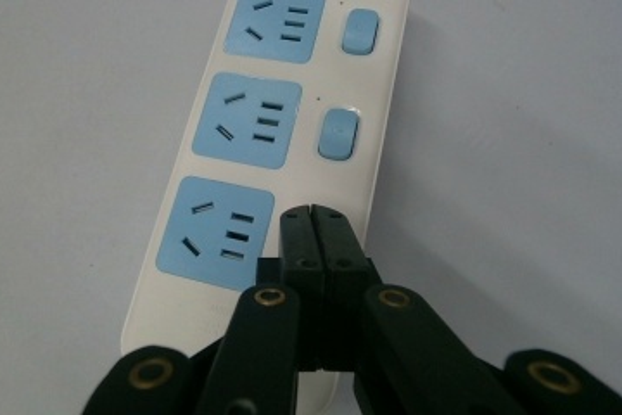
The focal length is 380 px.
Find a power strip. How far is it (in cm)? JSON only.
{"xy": [268, 156], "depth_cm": 12.8}
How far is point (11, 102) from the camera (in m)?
0.185
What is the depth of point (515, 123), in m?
0.152
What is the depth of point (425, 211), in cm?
14.8
